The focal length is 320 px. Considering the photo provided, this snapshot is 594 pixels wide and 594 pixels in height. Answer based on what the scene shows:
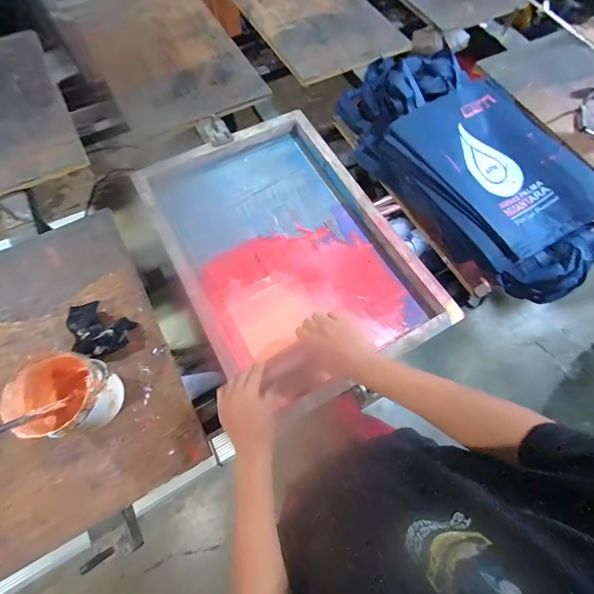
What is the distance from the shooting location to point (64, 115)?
933 millimetres

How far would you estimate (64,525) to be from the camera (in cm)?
52.4

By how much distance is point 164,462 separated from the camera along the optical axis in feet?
1.80

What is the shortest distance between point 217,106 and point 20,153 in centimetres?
57.8

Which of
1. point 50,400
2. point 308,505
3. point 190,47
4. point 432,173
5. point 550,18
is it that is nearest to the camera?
point 308,505

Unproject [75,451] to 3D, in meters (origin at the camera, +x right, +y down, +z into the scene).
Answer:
(-0.397, 0.277, 0.576)

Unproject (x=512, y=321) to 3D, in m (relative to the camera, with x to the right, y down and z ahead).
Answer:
(1.127, 0.126, 1.676)

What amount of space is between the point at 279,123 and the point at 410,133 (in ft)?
1.07

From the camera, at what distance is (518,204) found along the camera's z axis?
0.70 m

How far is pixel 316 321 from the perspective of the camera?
0.54 m

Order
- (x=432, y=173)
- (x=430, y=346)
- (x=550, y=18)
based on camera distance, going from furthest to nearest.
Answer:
(x=430, y=346)
(x=550, y=18)
(x=432, y=173)

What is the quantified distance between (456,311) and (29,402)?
2.480 feet

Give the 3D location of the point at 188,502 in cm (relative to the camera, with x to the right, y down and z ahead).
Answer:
(-45.0, 85.8, 133.6)

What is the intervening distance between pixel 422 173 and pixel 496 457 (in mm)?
577

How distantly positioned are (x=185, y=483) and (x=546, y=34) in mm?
2255

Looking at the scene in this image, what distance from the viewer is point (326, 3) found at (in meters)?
1.12

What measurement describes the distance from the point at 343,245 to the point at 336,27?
0.85m

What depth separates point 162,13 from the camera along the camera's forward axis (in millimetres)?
1068

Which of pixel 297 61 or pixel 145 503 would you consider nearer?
pixel 297 61

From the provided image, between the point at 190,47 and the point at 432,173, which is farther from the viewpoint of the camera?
the point at 190,47

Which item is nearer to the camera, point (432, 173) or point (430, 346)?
point (432, 173)

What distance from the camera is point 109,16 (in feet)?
3.56

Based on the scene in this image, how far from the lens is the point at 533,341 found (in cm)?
164.9
